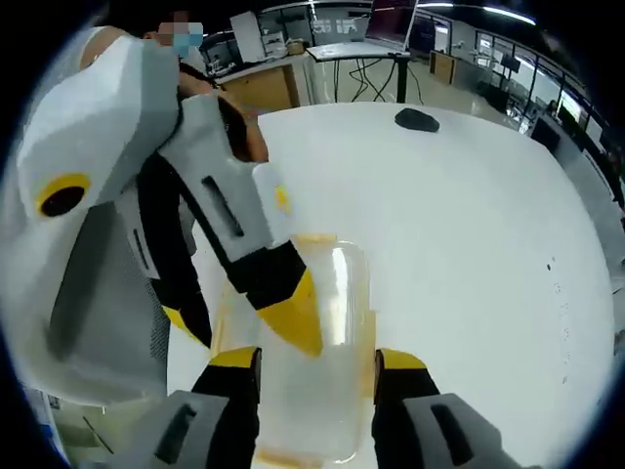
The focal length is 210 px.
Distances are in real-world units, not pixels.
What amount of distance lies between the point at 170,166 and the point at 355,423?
0.240 metres

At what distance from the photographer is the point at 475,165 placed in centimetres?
28.4

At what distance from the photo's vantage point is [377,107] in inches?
16.26

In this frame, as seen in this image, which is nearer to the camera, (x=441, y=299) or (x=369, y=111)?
(x=441, y=299)

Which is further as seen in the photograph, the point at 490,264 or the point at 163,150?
the point at 490,264

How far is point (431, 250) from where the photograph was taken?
0.725 feet

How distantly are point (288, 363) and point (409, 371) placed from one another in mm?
142

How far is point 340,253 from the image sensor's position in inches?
9.28

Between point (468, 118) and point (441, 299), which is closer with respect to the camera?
point (441, 299)

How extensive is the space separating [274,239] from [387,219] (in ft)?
0.682

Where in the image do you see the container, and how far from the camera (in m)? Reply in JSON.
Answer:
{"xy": [311, 401], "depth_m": 0.163}

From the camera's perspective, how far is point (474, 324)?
0.557 feet

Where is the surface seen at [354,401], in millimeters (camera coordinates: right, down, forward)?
(39, 147, 157)

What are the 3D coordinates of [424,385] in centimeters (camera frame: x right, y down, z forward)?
(4.6, 5.6, 6.2)

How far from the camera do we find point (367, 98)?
1.784m

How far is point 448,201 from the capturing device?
0.251 m

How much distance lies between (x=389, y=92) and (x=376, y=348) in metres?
3.026

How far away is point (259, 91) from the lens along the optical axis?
1.287 meters

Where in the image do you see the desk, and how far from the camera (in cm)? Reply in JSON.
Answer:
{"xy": [459, 225], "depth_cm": 23.1}
